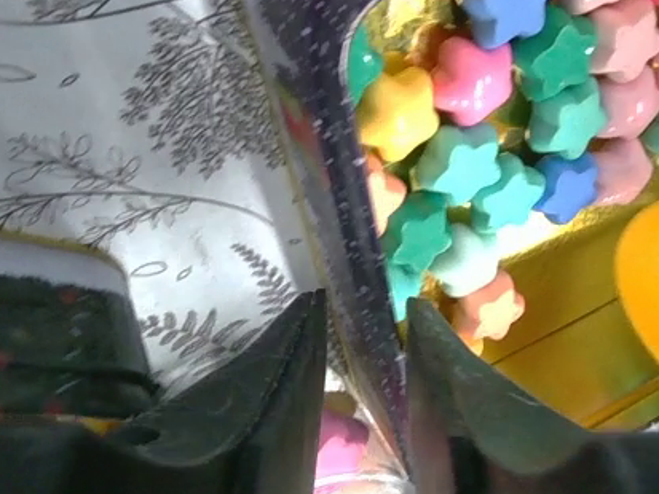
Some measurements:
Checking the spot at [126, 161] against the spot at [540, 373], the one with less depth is the spot at [126, 161].
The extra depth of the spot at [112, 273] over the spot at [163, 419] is 3.4 inches.
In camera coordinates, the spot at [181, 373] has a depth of 8.0 inches.
